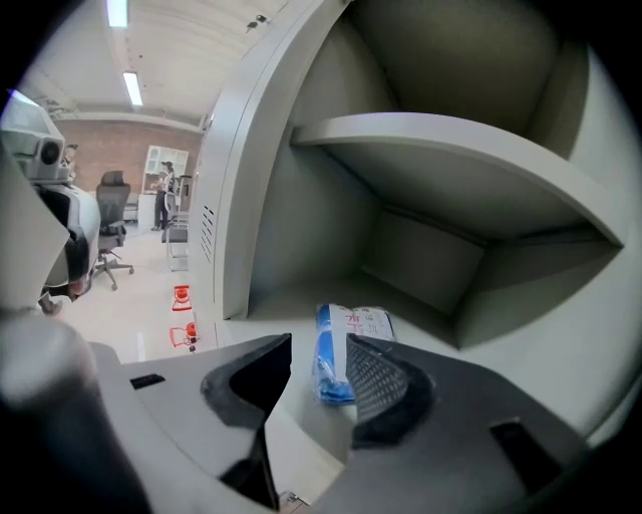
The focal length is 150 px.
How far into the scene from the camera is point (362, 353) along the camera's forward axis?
77 mm

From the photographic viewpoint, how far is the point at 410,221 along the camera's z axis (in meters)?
0.373

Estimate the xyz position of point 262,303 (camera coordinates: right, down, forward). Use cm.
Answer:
(-7.4, 5.8, 18.4)

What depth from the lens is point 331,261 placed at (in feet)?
1.020

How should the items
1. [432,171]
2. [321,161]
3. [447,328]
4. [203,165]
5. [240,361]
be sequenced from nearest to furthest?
[240,361] → [432,171] → [321,161] → [203,165] → [447,328]

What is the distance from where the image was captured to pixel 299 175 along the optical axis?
16.6 centimetres

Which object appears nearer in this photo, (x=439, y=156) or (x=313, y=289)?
(x=439, y=156)

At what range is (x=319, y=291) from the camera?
26.2 centimetres

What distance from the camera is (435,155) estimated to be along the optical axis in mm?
90

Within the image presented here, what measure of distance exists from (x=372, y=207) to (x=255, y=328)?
0.352 meters

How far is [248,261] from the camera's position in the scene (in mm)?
131

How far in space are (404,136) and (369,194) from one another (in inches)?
9.96

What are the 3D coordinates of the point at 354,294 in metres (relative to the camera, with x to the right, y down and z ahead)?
(0.069, 0.072, 0.294)

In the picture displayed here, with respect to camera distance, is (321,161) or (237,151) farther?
(321,161)

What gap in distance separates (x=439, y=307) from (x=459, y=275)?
99 mm

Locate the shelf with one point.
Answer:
(451, 140)

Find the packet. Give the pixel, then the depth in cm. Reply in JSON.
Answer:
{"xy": [367, 324], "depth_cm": 15.3}

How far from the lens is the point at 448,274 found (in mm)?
318

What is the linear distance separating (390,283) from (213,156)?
0.484m
